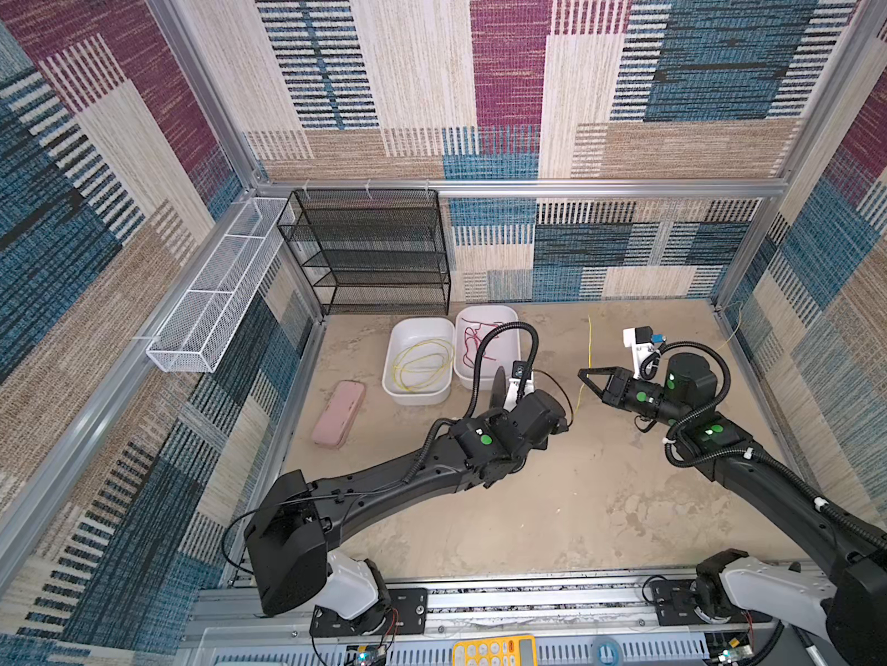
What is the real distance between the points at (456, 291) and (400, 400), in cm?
38.3
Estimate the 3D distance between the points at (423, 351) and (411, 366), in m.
0.060
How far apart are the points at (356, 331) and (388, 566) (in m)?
0.628
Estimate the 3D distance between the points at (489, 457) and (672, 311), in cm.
90.6
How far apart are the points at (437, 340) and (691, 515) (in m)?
0.695
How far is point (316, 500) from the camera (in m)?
0.434
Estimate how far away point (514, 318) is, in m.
1.113
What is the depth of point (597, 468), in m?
0.916
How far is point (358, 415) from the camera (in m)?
1.002
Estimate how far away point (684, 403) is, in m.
0.623
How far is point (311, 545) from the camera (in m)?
0.397
